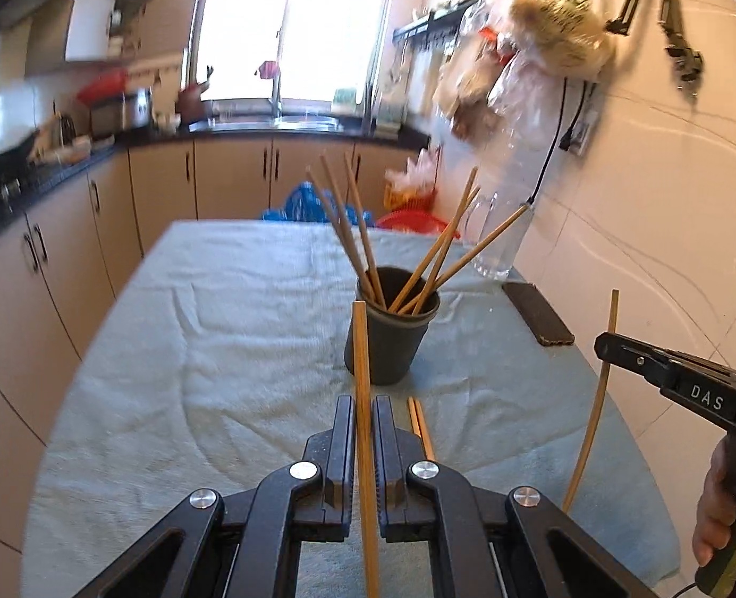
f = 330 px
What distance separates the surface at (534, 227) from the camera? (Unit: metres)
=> Roughly 0.74 metres.
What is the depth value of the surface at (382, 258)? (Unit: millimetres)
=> Roughly 565 millimetres.
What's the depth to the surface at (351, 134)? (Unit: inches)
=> Roughly 53 inches.
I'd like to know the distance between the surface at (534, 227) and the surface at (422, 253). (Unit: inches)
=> Roughly 14 inches.
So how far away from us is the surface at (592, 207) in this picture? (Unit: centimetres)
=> Roughly 55 centimetres.
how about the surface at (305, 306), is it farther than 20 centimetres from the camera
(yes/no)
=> Yes.
